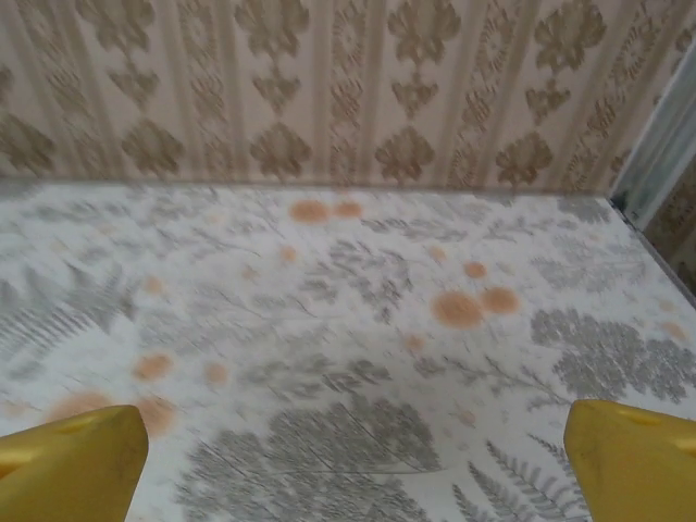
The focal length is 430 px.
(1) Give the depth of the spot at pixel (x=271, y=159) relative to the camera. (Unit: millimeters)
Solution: 489 millimeters
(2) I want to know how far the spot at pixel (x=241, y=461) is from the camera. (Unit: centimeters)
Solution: 25.6 centimeters
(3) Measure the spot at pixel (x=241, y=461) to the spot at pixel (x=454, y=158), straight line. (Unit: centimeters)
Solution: 38.8 centimeters
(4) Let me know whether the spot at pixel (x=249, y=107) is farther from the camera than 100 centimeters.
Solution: no
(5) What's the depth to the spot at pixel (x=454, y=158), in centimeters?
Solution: 49.6 centimeters
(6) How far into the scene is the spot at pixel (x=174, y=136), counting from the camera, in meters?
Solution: 0.466 meters
